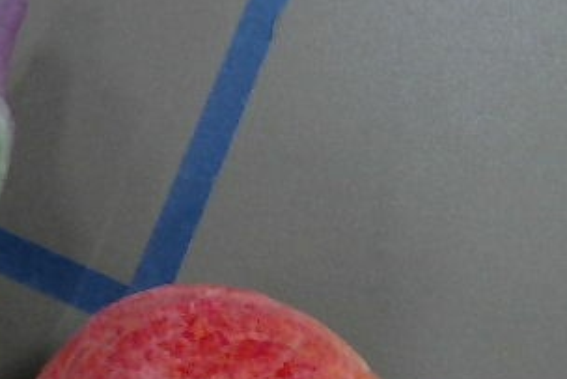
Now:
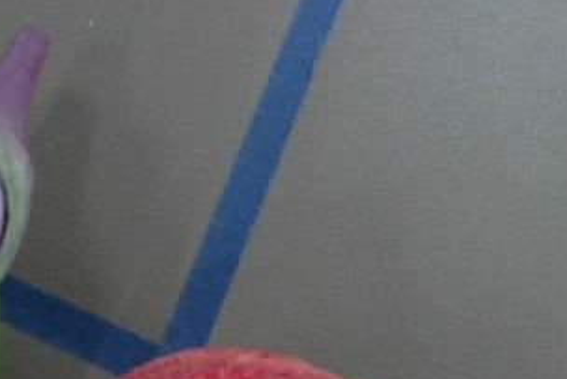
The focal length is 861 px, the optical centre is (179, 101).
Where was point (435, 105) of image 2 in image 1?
[387, 65]
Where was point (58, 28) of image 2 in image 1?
out of view
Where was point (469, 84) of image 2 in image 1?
[418, 46]
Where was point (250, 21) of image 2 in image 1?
out of view
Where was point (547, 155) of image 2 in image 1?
[488, 112]
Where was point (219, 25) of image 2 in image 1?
out of view
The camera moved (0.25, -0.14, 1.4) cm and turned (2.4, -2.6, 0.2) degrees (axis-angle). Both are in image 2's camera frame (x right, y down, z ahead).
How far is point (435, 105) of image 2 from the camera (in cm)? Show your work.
Match in image 1: (387, 65)
Lens distortion: small
With the camera's turn undone = (387, 65) rotated by (-2.4, 2.6, -0.2) degrees = (429, 100)
Parallax in x = 429 - 435 = -6 px, too small to triangulate
Depth ≈ 21.5 cm
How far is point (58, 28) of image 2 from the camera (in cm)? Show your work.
Match in image 1: out of view, so can't triangulate
Depth ≈ 21.4 cm
